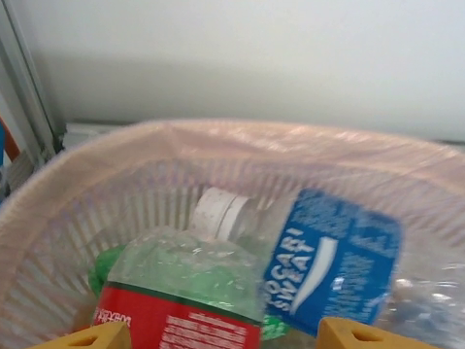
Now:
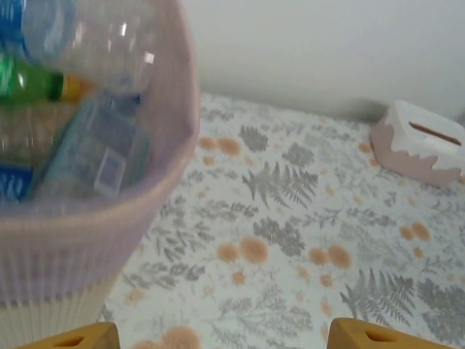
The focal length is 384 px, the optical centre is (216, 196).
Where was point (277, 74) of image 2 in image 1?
out of view
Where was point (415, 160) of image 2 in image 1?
out of view
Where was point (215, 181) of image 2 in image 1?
hidden
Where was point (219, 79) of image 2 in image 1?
[414, 125]
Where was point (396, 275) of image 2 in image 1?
out of view
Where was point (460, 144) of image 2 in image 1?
out of view
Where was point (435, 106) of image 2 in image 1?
out of view
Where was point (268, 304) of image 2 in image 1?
out of view
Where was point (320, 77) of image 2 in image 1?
out of view
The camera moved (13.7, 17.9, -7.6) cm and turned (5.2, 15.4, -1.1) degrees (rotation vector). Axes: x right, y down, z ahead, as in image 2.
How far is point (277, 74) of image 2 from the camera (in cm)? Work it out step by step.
In image 1: out of view, so can't triangulate
Depth ≈ 76.4 cm
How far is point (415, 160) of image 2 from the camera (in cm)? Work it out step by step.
In image 1: out of view, so can't triangulate
Depth ≈ 74.3 cm
